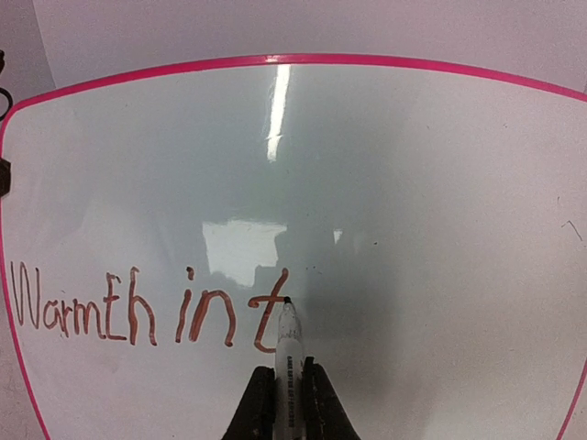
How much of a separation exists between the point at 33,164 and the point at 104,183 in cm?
6.5

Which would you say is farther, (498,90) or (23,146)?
(23,146)

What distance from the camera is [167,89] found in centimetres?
14.6

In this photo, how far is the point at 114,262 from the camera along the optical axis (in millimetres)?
156

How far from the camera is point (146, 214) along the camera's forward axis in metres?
0.15

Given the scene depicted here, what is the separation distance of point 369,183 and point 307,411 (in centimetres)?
10.3

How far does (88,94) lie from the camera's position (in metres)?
0.15

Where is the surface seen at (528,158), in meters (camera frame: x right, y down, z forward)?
(0.132, -0.035, 0.135)

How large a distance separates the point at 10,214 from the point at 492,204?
296 mm

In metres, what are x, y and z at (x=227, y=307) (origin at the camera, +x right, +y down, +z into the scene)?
(-0.030, 0.042, 0.152)

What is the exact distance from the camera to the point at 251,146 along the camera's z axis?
14.5 cm

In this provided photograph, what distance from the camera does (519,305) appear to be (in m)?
0.14

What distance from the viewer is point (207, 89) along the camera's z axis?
14.4 cm

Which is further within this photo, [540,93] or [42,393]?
[42,393]

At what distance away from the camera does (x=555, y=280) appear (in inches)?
5.44

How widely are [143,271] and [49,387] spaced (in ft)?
0.45
